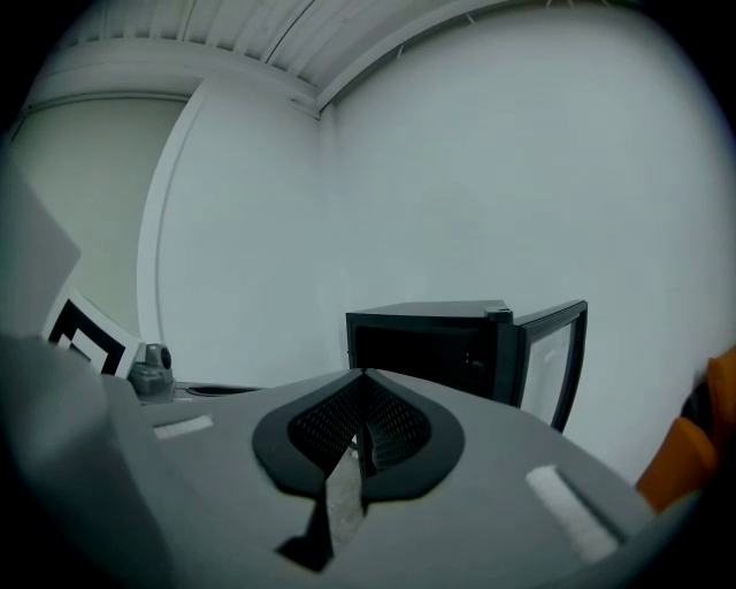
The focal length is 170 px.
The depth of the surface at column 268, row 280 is 89.7 centimeters.
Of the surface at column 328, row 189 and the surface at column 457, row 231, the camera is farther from the surface at column 328, row 189.
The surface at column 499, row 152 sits 47.3 centimeters from the camera.
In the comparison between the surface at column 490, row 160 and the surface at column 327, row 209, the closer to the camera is the surface at column 490, row 160.
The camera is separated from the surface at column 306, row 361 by 101.4 centimeters.
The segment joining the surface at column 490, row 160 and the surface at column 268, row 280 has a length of 120.3 centimeters.
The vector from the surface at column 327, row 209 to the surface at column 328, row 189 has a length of 16.1 centimeters.
